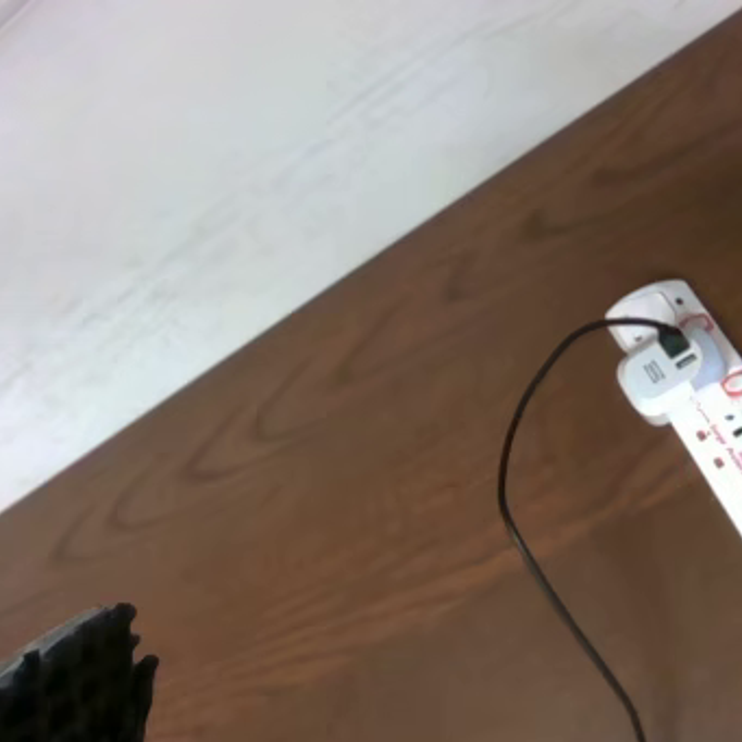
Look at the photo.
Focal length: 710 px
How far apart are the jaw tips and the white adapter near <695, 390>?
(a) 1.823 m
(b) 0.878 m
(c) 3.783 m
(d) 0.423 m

d

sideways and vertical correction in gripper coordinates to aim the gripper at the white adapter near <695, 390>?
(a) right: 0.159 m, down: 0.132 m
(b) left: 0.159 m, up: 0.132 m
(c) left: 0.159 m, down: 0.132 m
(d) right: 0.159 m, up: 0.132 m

a

